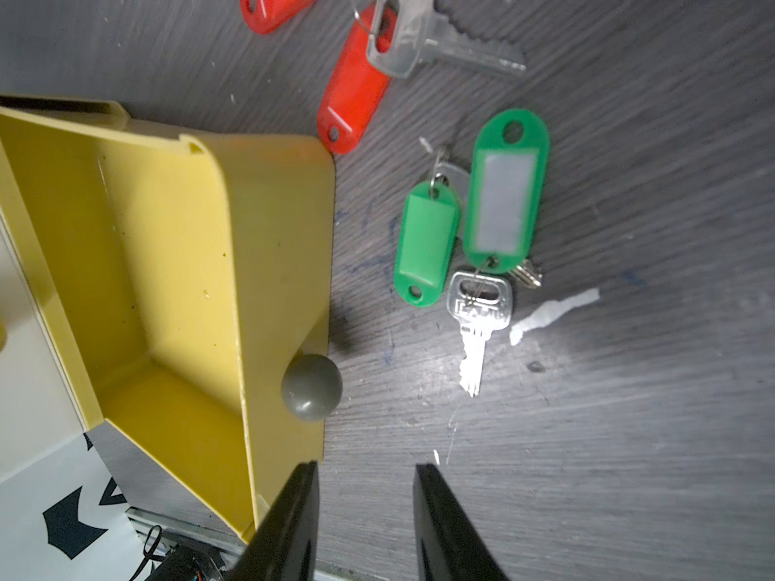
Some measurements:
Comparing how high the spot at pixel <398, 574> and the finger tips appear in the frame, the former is lower.
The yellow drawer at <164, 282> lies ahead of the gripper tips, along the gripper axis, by 0.161 metres.
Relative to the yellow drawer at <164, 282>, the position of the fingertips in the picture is lower.
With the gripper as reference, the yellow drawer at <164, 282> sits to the left.
